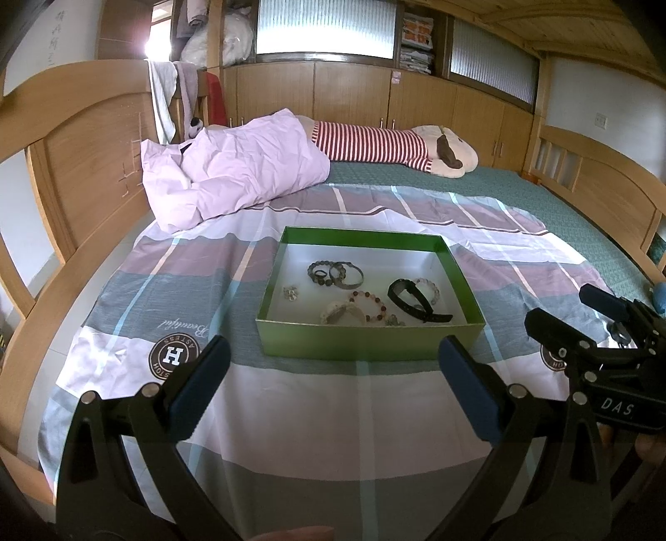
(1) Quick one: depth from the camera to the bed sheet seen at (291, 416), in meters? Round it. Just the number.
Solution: 0.24
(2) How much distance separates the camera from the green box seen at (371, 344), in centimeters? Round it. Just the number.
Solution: 28
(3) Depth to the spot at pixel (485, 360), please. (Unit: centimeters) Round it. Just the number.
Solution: 30
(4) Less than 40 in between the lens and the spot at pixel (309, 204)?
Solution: Yes
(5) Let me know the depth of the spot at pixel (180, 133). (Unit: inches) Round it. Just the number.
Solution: 27
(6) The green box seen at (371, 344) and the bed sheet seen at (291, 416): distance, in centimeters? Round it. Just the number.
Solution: 12
